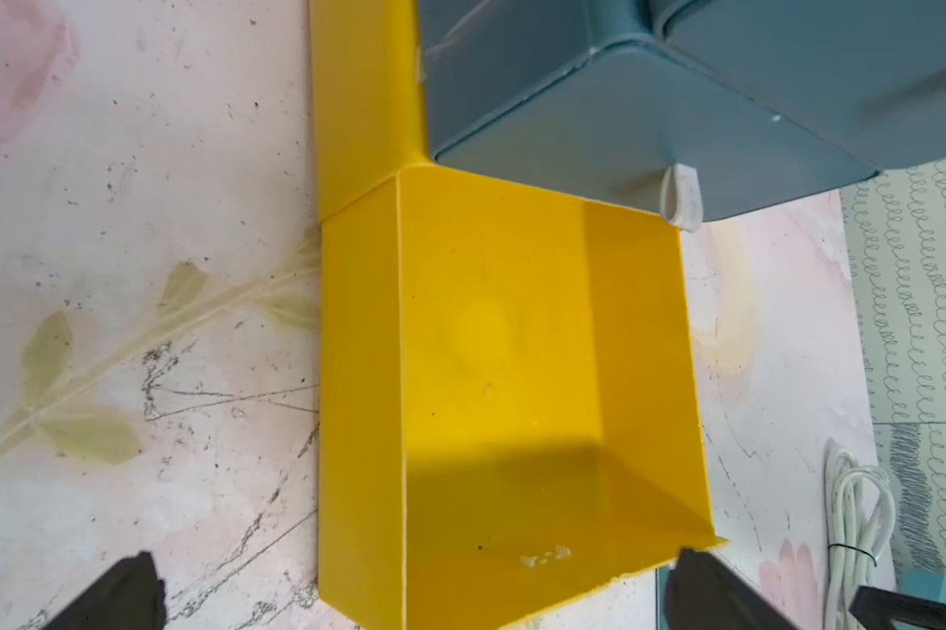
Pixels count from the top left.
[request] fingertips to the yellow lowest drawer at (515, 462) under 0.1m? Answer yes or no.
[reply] No
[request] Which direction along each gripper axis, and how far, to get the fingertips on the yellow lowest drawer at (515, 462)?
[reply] Right: 0.050m, down: 0.112m, forward: 0.143m
